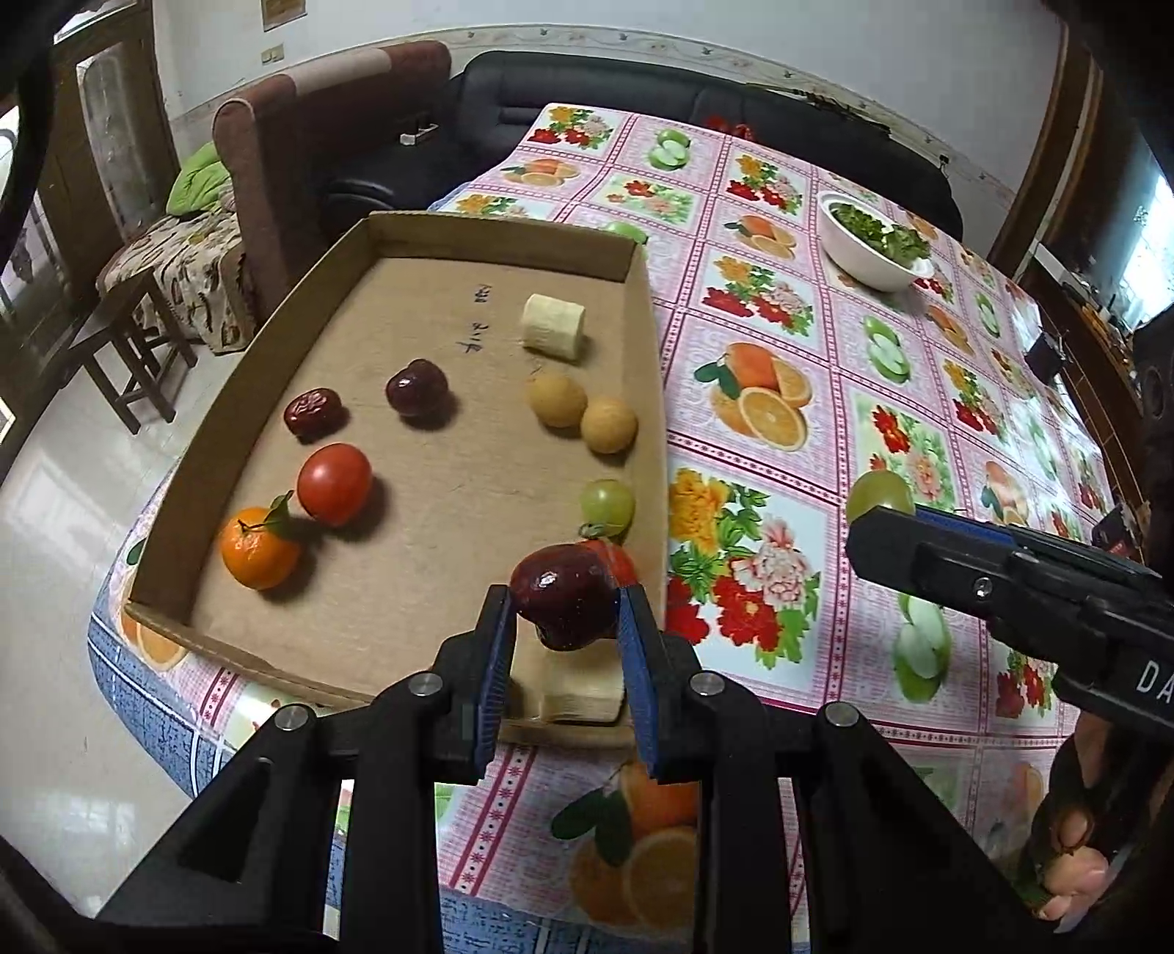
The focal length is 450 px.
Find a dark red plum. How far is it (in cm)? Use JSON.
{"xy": [563, 604], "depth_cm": 11.0}
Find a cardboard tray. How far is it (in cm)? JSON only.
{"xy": [221, 412], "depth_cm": 17.3}
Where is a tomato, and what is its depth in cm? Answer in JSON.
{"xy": [334, 483], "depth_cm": 16.2}
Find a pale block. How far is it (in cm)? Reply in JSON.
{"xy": [580, 694], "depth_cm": 13.3}
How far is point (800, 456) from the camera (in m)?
0.234
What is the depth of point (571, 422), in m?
0.211
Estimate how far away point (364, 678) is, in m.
0.149
